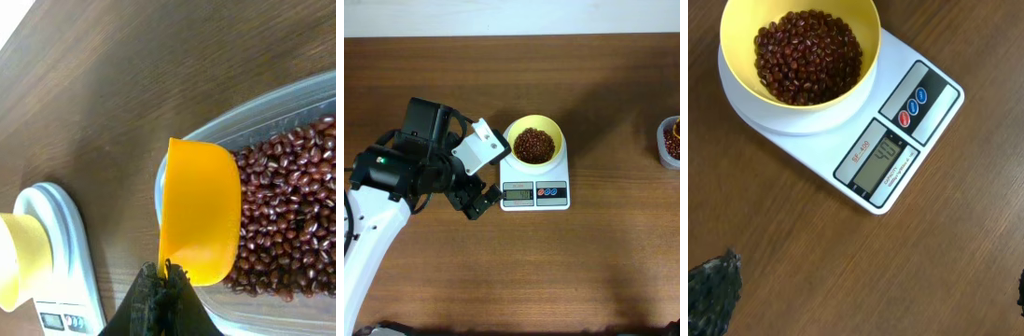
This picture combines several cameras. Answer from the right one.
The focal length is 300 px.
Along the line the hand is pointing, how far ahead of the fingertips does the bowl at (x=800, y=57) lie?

7.9 in.

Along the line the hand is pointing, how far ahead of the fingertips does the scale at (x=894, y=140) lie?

7.9 in.

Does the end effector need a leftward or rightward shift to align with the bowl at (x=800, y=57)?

Left.

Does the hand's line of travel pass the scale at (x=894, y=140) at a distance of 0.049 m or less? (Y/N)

Y.

